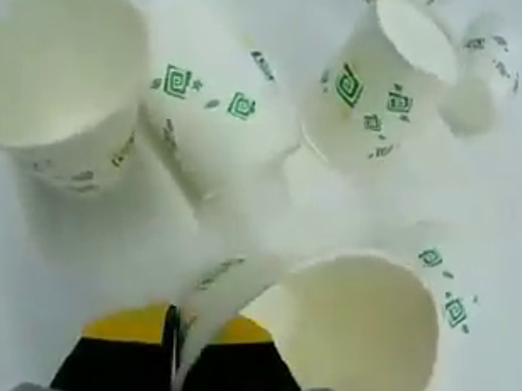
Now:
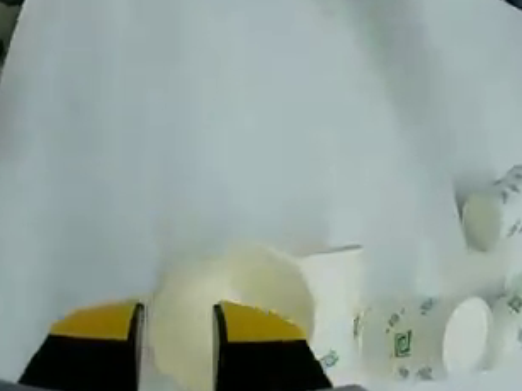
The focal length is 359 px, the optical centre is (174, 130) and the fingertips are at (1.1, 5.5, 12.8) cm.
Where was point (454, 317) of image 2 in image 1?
[380, 8]
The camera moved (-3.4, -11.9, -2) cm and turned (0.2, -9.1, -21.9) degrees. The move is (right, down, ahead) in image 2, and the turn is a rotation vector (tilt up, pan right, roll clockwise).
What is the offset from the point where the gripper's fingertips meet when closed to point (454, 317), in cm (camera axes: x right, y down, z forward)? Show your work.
Same point in image 1: (380, 8)
Lens distortion: too large to triangulate
Depth ~ 13.9 cm
Right of the camera ~ 16.3 cm
Down from the camera ~ 10.8 cm
From the fingertips = (right, down, depth) - fingertips = (16.3, 10.8, 13.9) - (1.1, 5.5, 12.8) = (15.2, 5.3, 1.1) cm
Between the fingers? no
